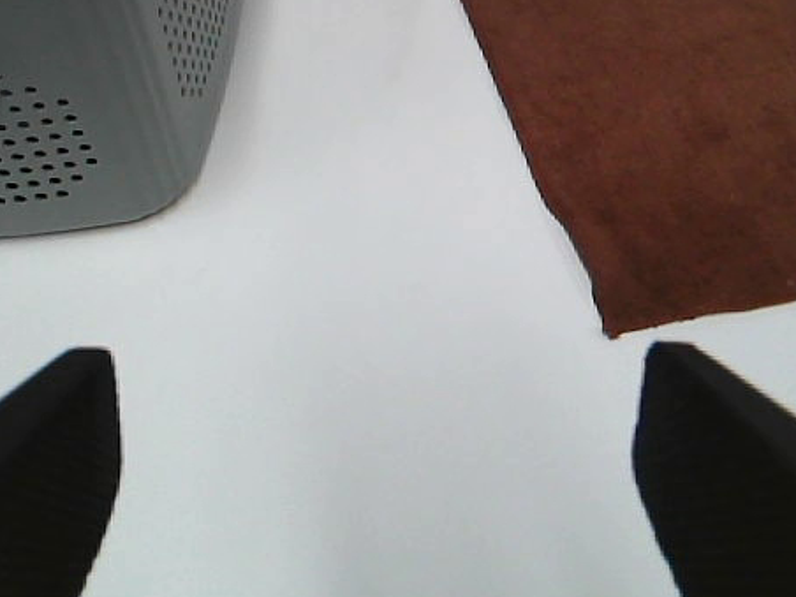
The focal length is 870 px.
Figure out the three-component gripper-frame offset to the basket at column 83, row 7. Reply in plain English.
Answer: Travel 115 millimetres to the left, 10 millimetres up and 257 millimetres forward.
